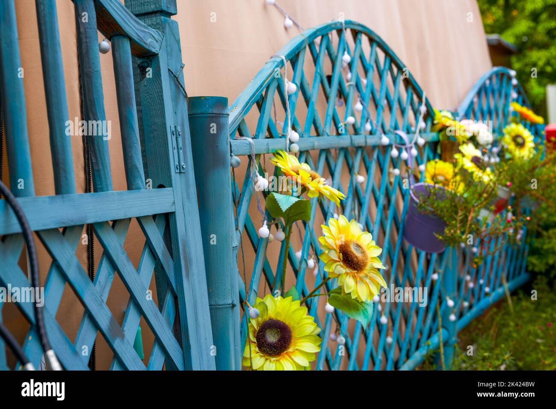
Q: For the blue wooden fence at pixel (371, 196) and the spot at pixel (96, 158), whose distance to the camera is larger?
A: blue wooden fence at pixel (371, 196)
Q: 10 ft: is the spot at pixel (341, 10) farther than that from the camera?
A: Nope
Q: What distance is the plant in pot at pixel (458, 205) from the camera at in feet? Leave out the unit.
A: 5.6
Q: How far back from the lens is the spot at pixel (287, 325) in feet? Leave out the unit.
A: 4.2
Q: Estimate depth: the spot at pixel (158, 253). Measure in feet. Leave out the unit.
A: 3.7
